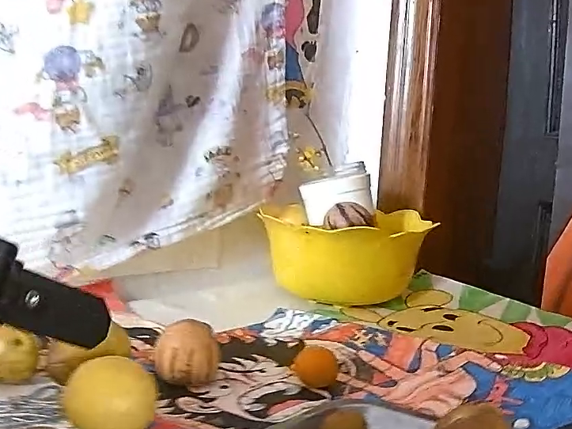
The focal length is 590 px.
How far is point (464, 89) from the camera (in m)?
0.824
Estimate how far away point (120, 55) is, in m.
0.518
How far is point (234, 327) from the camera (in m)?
0.593
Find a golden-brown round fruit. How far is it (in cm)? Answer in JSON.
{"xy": [109, 394], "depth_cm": 33.2}
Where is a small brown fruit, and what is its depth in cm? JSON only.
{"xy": [188, 351], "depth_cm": 42.8}
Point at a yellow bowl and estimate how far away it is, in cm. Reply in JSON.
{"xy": [329, 265], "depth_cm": 64.3}
